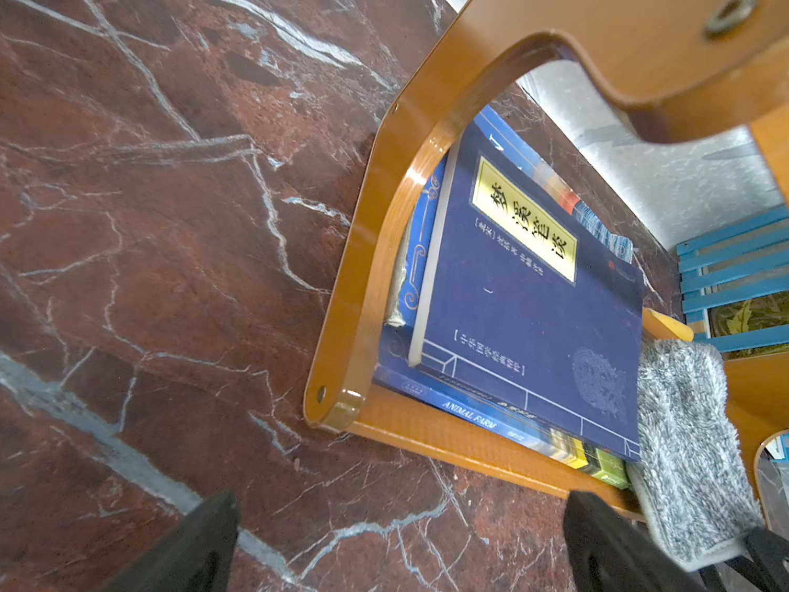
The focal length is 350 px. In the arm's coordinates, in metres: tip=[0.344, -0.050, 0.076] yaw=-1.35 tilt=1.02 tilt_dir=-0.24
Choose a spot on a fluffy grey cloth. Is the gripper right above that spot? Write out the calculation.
Fluffy grey cloth: at (690, 480)
Going straight down, the gripper lands at: (306, 497)
Gap right in the image ≈ 0.237 m
Gap up in the image ≈ 0.003 m
Image right, in the arm's axes = (cos(yaw), sin(yaw)) = (cos(-1.35), sin(-1.35)) = (0.219, -0.976)
Image up, in the arm's axes = (-sin(yaw), cos(yaw)) = (0.976, 0.219)
Move = gap right × image right + gap up × image up = 0.237 × (0.219, -0.976) + 0.003 × (0.976, 0.219) = (0.055, -0.231) m
Target = tip + move = (0.344, -0.050) + (0.055, -0.231) = (0.399, -0.281) m
Distance to move = √(0.055² + (-0.231)²) = 0.237 m
Lined up (within 0.02 m)? 0.237 ≥ 0.02, so no
